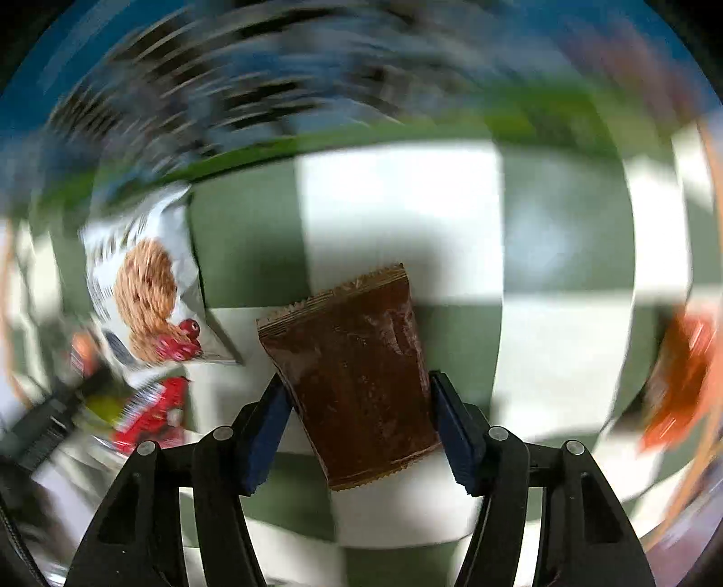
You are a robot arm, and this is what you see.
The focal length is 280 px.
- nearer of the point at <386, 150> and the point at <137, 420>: the point at <386, 150>
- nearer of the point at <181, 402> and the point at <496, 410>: the point at <496, 410>
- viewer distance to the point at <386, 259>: 11.1cm
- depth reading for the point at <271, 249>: 11.8cm
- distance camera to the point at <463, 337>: 11.0cm
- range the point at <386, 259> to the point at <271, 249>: 5.1cm
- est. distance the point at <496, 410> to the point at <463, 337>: 4.1cm
